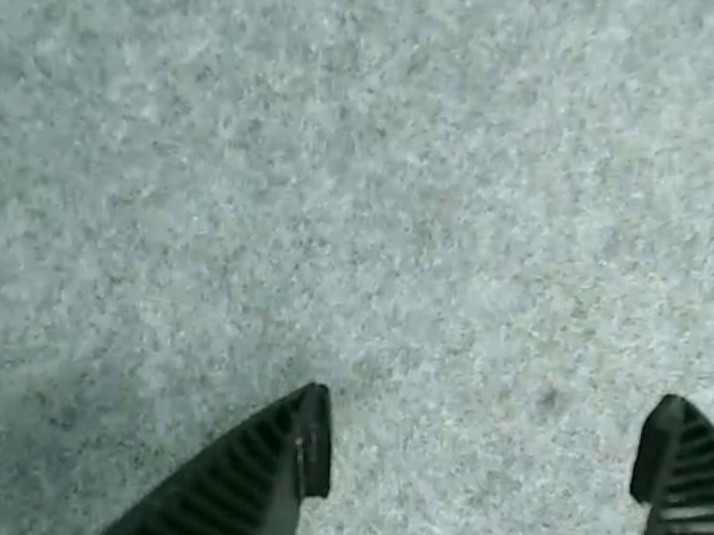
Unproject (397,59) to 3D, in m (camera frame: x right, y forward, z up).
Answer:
(0.011, 0.190, 0.057)

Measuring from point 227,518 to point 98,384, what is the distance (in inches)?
4.02

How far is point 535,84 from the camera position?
19.6cm

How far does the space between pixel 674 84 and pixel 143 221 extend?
0.505 feet

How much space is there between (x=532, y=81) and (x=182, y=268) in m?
0.109

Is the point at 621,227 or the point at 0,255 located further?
the point at 621,227

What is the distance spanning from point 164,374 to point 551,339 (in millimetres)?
106

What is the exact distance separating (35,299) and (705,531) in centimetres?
15.7

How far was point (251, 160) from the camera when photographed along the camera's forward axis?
0.610 feet

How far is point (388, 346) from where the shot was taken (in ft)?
0.627

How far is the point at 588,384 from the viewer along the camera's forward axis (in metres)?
0.199

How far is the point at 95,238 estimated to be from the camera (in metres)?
0.181

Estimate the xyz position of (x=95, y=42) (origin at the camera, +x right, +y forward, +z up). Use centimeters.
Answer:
(-6.6, 18.0, 5.7)

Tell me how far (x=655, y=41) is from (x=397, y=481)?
5.72 inches

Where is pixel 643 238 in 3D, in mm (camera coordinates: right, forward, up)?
(83, 200, 8)

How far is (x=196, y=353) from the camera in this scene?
0.607 feet

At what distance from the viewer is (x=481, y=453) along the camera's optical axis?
0.638ft

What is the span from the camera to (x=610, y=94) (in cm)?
19.9

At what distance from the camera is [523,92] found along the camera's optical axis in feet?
0.640
